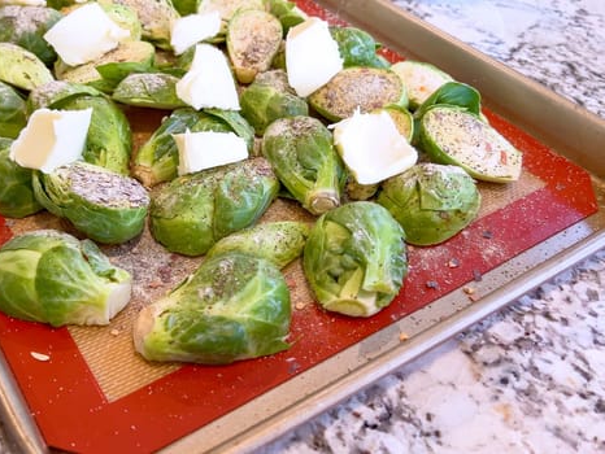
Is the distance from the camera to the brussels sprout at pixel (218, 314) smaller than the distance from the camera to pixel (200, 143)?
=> Yes.
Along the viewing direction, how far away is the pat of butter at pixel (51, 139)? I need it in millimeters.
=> ~298 millimeters.
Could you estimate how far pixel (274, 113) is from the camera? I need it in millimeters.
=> ~337 millimeters.
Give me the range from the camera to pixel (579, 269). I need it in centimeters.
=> ~30.2 centimeters.
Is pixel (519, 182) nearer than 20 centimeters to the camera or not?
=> No.
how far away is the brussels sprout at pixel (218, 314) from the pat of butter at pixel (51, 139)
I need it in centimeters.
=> ~8.1 centimeters.
